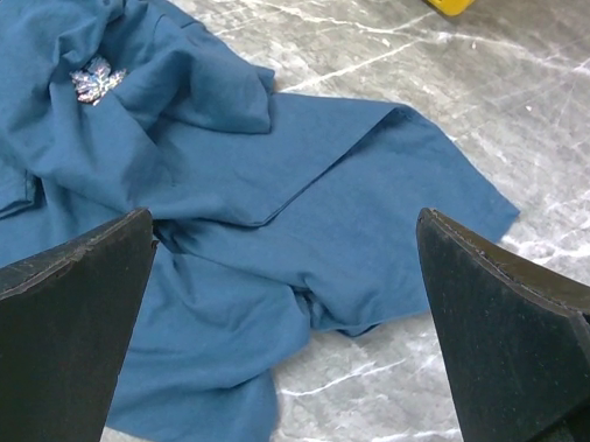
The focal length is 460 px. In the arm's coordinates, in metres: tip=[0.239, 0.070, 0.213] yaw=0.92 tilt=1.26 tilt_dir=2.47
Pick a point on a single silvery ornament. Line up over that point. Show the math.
Single silvery ornament: pixel (97, 79)
Going straight down, the gripper lands at: (276, 285)
Gap right in the picture ≈ -0.142 m
Gap up in the picture ≈ 0.151 m
Picture right, in the arm's axes = (cos(yaw), sin(yaw)) = (cos(0.92), sin(0.92)) = (0.606, 0.796)
Picture up, in the arm's axes = (-sin(yaw), cos(yaw)) = (-0.796, 0.606)
Move = gap right × picture right + gap up × picture up = -0.142 × (0.606, 0.796) + 0.151 × (-0.796, 0.606) = (-0.206, -0.022) m
Goal = tip + move = (0.239, 0.070) + (-0.206, -0.022) = (0.033, 0.048) m
Distance to move = √((-0.206)² + (-0.022)²) = 0.207 m
Lined up to begin with (within 0.02 m)? 0.207 ≥ 0.02, so no
